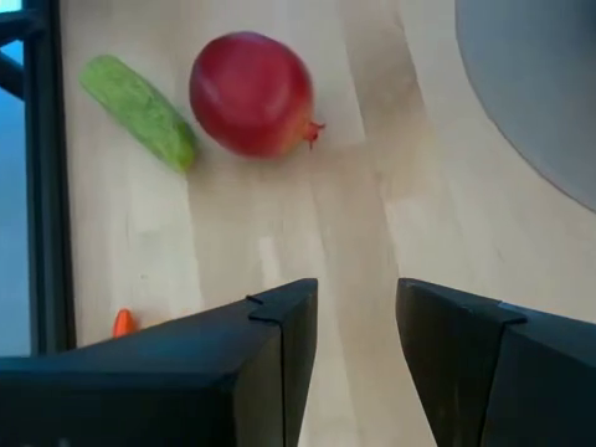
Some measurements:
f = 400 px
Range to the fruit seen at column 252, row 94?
249 mm
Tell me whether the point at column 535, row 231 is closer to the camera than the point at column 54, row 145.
yes
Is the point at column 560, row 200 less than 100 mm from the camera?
no
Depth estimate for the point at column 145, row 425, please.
38 mm
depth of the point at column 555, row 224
257 mm
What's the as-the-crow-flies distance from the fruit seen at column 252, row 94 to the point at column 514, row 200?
188 mm
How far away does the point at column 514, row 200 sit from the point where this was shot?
266 mm
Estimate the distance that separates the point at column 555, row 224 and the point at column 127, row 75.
328 mm
